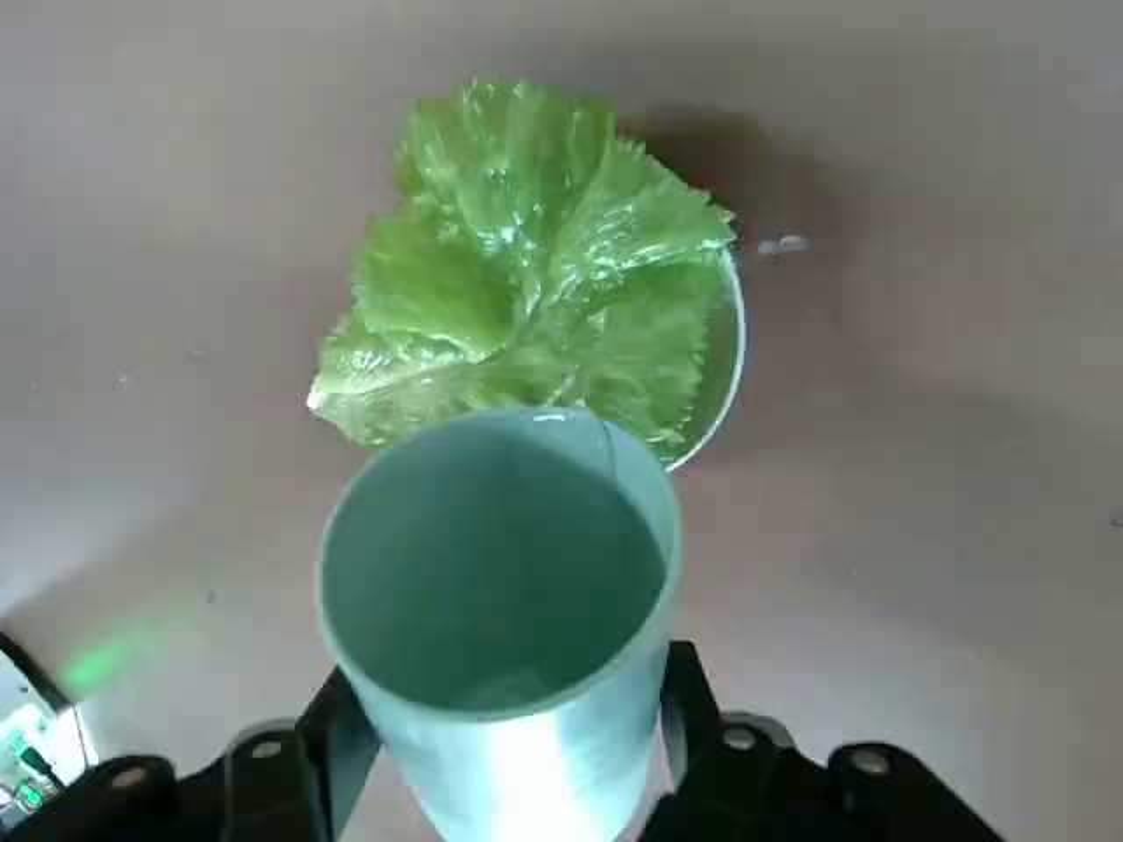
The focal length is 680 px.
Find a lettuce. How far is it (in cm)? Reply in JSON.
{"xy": [527, 264], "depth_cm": 21.0}
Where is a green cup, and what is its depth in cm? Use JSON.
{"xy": [499, 607], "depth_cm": 17.4}
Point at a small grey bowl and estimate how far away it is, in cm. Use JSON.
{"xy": [727, 353], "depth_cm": 19.9}
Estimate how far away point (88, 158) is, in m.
0.356
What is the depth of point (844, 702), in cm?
28.8
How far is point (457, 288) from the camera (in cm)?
21.4
